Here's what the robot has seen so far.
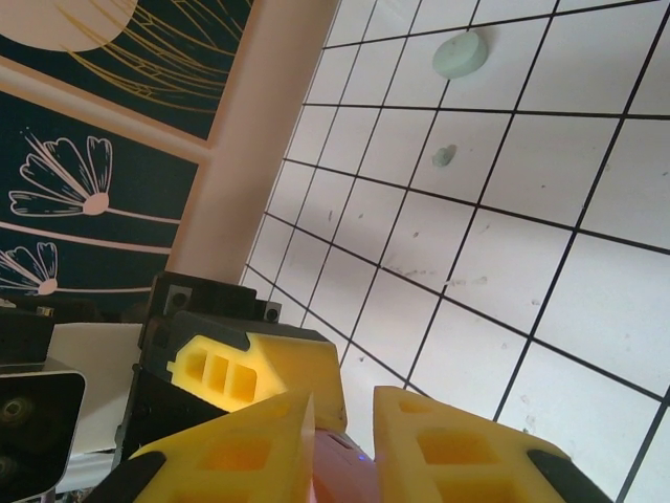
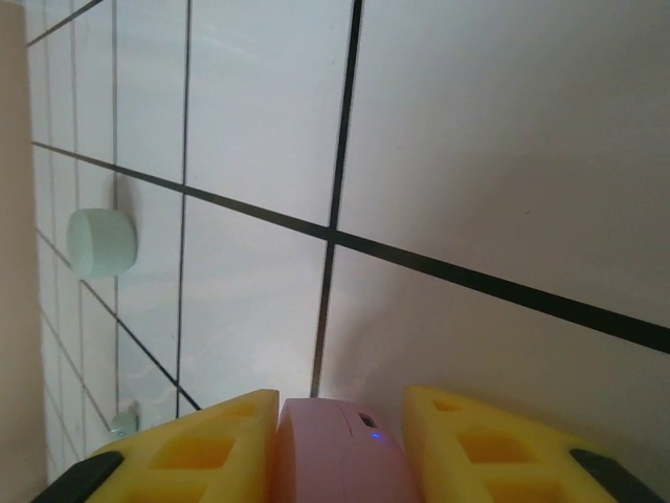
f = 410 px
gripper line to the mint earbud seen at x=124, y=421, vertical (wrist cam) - 6 in down.
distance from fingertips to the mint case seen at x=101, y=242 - 7 in.
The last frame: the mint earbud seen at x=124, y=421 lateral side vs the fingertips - Left.
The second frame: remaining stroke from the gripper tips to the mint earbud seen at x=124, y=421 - 5 in.
